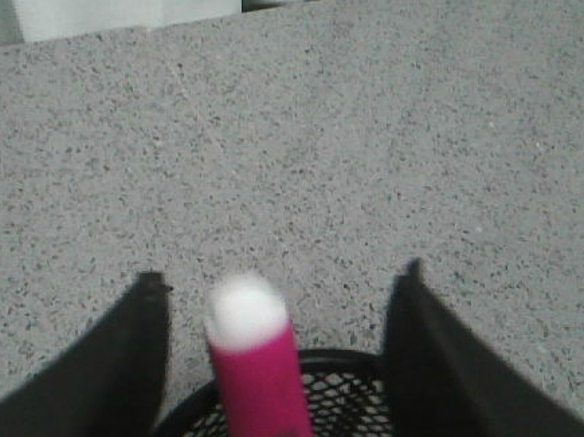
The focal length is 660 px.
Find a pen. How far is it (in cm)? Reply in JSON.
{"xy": [259, 381], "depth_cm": 11.3}
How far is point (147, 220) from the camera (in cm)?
27.3
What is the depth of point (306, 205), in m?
0.292
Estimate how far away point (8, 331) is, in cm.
23.0
